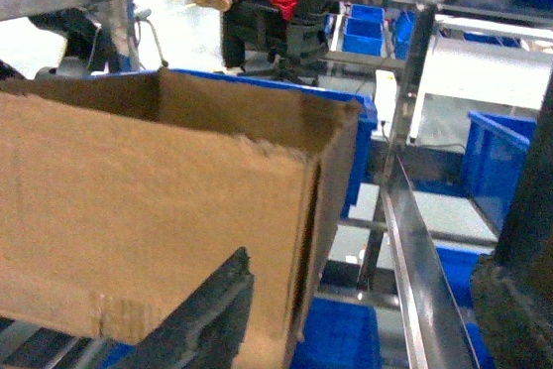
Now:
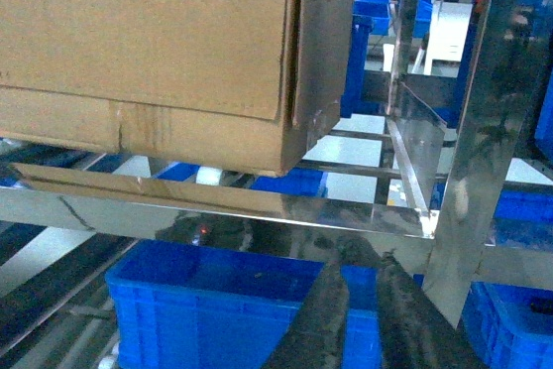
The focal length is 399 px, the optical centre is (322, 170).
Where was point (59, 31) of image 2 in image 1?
[37, 217]
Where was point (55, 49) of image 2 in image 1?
[30, 233]
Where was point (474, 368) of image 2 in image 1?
on the gripper
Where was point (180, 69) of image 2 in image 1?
[173, 275]
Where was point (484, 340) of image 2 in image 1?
out of view
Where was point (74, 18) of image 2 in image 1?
[54, 207]
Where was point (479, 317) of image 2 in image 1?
out of view
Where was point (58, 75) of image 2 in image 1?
[34, 258]
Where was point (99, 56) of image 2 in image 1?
[81, 247]
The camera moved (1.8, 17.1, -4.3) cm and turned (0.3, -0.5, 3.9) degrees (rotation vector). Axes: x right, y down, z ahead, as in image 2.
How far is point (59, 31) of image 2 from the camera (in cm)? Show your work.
Match in image 1: (37, 217)
Lens distortion: small
Corrected for the turn = (37, 217) rotated by (-0.3, 0.5, -3.9) degrees = (46, 238)
Parallax in y = 238 − 31 = 207 px
Pixels from centre = 238 − 170 = 68 px
Depth = (focal length × move down − pixels from centre × move ahead) ÷ parallax = (399 × 17.1 − 68 × (-4.3)) ÷ 207 = (6822.9 − (-292.4)) ÷ 207 = 7115.3 ÷ 207 = 34.4 cm
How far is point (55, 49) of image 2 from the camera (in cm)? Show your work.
Match in image 1: (30, 233)
Lens distortion: small
Corrected for the turn = (30, 233) rotated by (-0.3, 0.5, -3.9) degrees = (40, 254)
Parallax in y = 254 − 49 = 205 px
Pixels from centre = 254 − 170 = 84 px
Depth = (focal length × move down − pixels from centre × move ahead) ÷ parallax = (399 × 17.1 − 84 × (-4.3)) ÷ 205 = (6822.9 − (-361.2)) ÷ 205 = 7184.1 ÷ 205 = 35.0 cm
